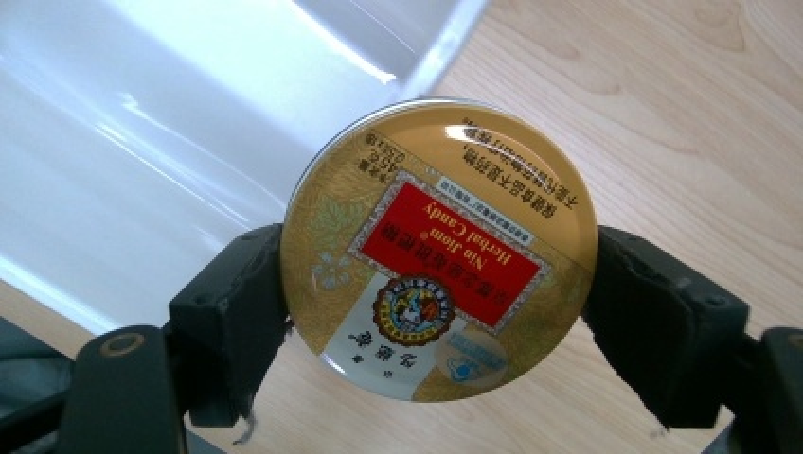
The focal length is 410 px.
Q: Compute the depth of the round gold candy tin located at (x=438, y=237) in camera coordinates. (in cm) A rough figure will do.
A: 8 centimetres
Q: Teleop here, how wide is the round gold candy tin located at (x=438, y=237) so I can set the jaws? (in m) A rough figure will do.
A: 0.06 metres
